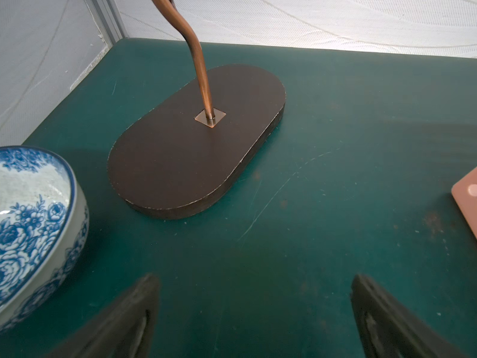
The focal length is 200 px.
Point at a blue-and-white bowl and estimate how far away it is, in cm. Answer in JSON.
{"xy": [29, 200], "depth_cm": 15.4}
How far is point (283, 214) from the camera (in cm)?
17.2
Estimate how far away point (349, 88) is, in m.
0.28
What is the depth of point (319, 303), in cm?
13.6
